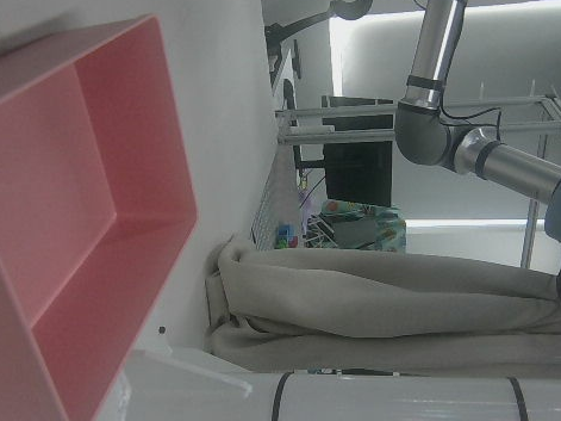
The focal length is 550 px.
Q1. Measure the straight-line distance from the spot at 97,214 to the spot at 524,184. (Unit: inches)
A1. About 35.0 in

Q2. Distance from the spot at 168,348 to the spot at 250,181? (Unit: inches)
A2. About 26.6 in

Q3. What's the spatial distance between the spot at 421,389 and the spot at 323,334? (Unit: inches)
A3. About 16.0 in

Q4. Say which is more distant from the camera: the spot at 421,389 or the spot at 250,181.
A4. The spot at 250,181

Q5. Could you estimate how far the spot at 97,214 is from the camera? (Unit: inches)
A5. About 24.2 in

